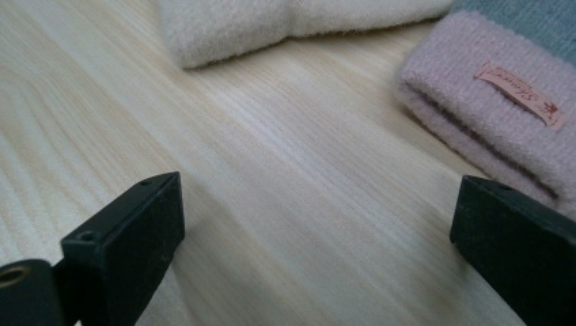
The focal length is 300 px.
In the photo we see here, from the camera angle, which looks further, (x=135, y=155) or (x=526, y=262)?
(x=135, y=155)

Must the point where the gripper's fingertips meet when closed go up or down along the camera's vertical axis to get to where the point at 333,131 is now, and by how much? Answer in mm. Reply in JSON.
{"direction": "up", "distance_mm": 19}

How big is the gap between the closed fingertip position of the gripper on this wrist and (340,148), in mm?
17

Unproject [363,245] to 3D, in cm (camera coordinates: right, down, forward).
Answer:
(2.5, 2.7, 9.8)

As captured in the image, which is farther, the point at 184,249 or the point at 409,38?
the point at 409,38

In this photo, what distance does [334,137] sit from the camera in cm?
11.7

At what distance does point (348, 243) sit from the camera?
9.8cm

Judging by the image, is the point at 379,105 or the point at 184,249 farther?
the point at 379,105

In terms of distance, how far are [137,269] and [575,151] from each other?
0.129 meters

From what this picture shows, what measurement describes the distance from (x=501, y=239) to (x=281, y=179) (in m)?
0.067

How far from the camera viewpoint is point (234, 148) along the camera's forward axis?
11.5 cm

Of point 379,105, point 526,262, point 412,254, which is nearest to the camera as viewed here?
point 526,262

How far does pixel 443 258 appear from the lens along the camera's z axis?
0.095m

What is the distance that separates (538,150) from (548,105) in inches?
0.70

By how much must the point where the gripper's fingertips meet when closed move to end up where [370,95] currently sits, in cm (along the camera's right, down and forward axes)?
(2.7, -3.5, 1.4)

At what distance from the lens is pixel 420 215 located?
0.335 feet

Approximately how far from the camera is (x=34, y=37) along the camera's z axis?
0.144 m

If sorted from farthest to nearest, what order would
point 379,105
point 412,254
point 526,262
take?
point 379,105
point 412,254
point 526,262

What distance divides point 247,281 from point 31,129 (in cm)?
10.8

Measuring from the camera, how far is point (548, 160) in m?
0.093

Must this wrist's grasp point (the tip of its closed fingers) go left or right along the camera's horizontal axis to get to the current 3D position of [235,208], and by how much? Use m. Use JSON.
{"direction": "left", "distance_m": 0.027}

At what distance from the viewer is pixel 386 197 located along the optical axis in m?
0.105

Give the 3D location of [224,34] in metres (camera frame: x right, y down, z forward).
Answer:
(-0.026, -0.054, 0.123)

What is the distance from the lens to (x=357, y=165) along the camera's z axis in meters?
0.111

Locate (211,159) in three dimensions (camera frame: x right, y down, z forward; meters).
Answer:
(-0.029, -0.001, 0.113)

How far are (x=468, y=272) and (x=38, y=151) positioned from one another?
161 millimetres

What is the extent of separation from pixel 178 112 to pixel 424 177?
10.1 centimetres
